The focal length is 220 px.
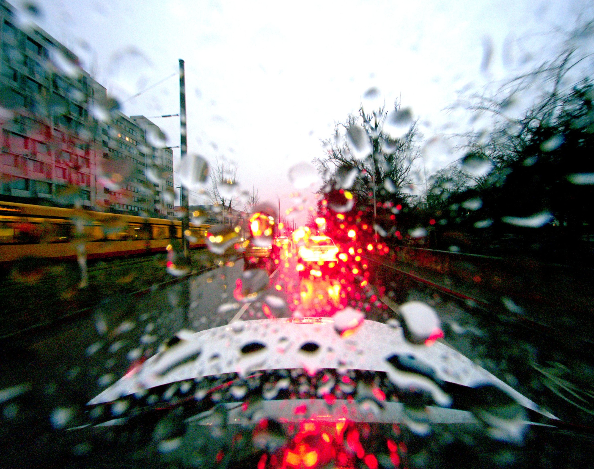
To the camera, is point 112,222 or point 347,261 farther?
point 112,222

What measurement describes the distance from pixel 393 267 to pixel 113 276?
36.4ft

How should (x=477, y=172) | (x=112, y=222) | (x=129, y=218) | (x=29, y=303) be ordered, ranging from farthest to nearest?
1. (x=129, y=218)
2. (x=112, y=222)
3. (x=477, y=172)
4. (x=29, y=303)

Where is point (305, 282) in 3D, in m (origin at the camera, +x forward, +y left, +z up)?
(9.18, -0.19, -2.00)

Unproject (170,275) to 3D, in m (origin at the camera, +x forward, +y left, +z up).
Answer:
(8.10, 4.75, -1.52)

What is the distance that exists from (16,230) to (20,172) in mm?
33715

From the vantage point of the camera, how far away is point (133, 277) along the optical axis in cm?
740

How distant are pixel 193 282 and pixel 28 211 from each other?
29.5 feet

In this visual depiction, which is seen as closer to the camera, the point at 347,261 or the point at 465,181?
the point at 347,261

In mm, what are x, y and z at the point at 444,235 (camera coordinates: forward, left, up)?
(14165, -9125, -122)

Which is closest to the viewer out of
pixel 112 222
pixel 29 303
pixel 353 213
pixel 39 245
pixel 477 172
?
pixel 29 303

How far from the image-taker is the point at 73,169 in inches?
230

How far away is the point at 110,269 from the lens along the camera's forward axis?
9.80 m

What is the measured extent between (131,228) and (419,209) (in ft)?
60.2

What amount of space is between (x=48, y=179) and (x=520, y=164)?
5168cm

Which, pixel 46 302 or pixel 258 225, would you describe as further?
pixel 258 225

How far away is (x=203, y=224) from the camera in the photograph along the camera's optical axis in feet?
87.9

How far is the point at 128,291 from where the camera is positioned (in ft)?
19.8

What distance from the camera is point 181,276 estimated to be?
799 cm

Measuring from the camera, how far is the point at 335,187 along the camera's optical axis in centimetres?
2708

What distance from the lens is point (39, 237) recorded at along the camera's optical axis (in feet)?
33.4

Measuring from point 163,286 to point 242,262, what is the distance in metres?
5.09

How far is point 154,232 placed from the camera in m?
17.7
